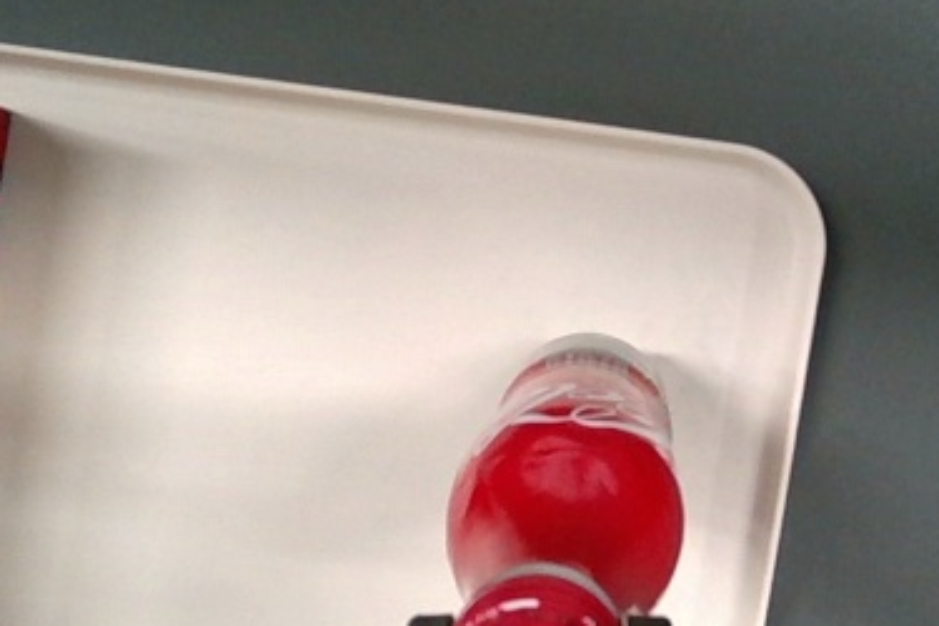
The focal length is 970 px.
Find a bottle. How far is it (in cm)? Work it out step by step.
Location: (567, 494)
Edge pixels: (449, 560), (672, 569)
Span in pixels = sqrt((672 - 449)**2 + (569 - 560)**2) = 223 px
True span ~ 4.5 cm
Depth = focal length * true span / span in pixels = 970 * 4.5 / 223 = 19.6 cm
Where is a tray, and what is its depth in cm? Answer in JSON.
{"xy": [271, 294], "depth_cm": 35.2}
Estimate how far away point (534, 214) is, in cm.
34.4
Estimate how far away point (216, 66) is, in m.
0.351
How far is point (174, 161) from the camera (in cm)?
35.4
